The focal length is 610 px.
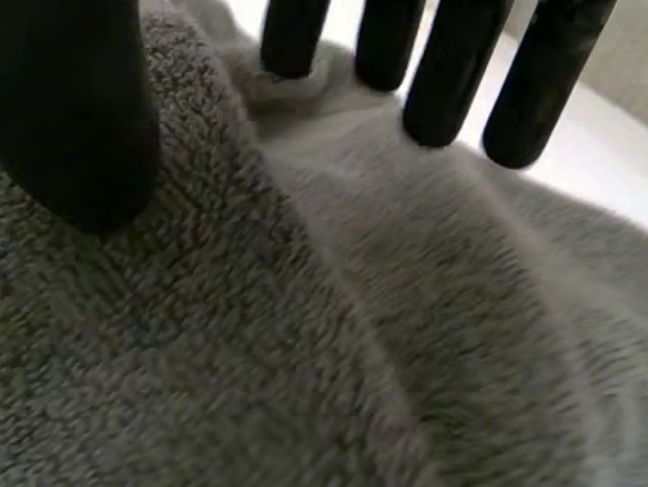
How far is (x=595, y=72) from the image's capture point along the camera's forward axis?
709 mm

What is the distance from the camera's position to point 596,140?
1.899 feet

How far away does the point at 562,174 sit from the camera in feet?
1.70

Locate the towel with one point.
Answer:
(135,363)

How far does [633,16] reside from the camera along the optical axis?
0.67 m

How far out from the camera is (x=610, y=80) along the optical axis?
69.2cm

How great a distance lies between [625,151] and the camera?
0.58 meters

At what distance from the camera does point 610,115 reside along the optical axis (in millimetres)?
635

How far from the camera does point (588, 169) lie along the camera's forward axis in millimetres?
536
